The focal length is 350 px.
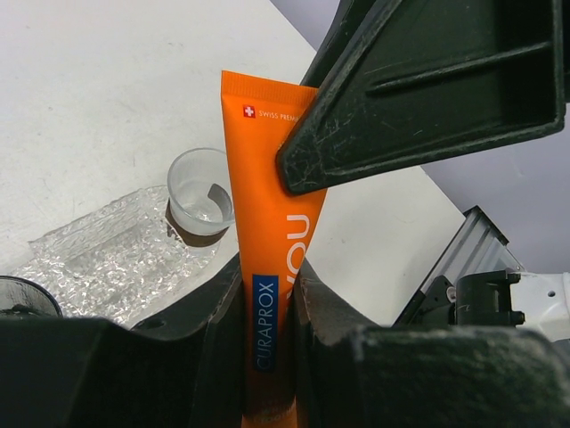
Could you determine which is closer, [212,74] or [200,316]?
[200,316]

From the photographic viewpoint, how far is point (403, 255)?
546 millimetres

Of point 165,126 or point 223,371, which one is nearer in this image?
point 223,371

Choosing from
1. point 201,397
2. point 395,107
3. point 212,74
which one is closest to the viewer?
point 201,397

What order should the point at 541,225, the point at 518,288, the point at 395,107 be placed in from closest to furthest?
the point at 395,107 < the point at 518,288 < the point at 541,225

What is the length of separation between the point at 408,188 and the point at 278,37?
370 millimetres

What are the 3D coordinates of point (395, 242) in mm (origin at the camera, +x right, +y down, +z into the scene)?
(178, 39, 551)

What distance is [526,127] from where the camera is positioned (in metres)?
0.101

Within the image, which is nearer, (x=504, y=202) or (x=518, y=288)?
(x=518, y=288)

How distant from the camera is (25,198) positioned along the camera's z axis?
35.8 cm

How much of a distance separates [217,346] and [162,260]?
1.128 feet

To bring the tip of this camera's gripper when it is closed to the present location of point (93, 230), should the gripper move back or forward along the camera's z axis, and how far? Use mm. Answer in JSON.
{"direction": "forward", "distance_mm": 211}

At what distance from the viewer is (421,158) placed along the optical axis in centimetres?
10.3

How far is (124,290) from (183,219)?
0.108 meters

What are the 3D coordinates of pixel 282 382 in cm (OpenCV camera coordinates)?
(0.0, 5.0, 10.6)

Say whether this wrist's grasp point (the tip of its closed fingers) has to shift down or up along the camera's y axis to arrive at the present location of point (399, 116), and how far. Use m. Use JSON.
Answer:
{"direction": "up", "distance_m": 0.047}

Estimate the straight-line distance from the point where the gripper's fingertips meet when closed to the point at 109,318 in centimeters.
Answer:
26.6

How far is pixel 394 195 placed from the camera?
598mm

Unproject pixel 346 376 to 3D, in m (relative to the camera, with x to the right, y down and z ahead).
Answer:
(0.006, 0.014, 0.031)

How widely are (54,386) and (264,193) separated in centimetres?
7.5

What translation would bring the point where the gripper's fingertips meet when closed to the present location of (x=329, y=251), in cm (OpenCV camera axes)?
(6.9, 2.9, 34.2)

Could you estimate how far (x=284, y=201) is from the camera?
0.102m

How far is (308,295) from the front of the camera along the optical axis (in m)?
0.094

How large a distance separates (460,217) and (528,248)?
0.144m

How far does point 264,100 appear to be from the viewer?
100 millimetres

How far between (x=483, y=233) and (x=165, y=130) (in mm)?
584

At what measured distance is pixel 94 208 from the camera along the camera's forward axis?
38.4 centimetres
